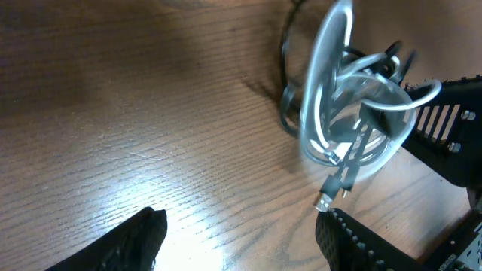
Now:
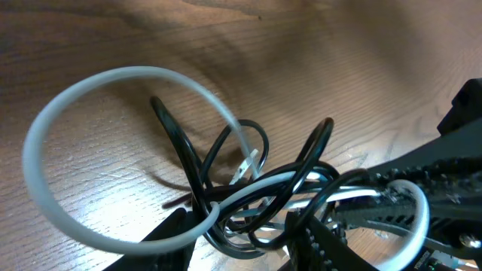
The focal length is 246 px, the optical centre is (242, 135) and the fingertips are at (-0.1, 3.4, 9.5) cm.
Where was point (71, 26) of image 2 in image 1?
[106, 2]
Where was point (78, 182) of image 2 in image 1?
[109, 160]
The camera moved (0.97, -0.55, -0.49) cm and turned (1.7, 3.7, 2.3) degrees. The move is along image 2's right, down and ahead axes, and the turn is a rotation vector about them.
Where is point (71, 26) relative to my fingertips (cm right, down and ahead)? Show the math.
In image 1: (106, 2)
Lens distortion: small
Corrected for the turn = (106, 2) rotated by (-1.7, -3.7, -2.3) degrees = (81, 12)
Disparity in y = 12 - 26 = -14 px
Pixels from centre = 12 - 135 = -123 px
Depth = (focal length * move down - pixels from centre * move ahead) / disparity = (246 * (-0.55) - (-123) * (-0.49)) / (-14) = (-135.3 - 60.27) / (-14) = -195.57 / (-14) = 14.0 cm
Right of the camera ~ -9.9 cm
Down from the camera ~ -6.3 cm
From the fingertips = (right, down, depth) - fingertips = (-9.9, -6.3, 14.0) - (-0.1, 3.4, 9.5) = (-9.8, -9.7, 4.5) cm
Between the fingers? no
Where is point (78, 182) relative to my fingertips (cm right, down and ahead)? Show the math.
In image 1: (109, 160)
Lens distortion: small, but there's too little parallax to triangulate reliably
Estimated depth ~ 15.0 cm
Right of the camera ~ -10.2 cm
Down from the camera ~ 2.9 cm
From the fingertips = (right, down, depth) - fingertips = (-10.2, 2.9, 15.0) - (-0.1, 3.4, 9.5) = (-10.1, -0.5, 5.5) cm
Between the fingers? no
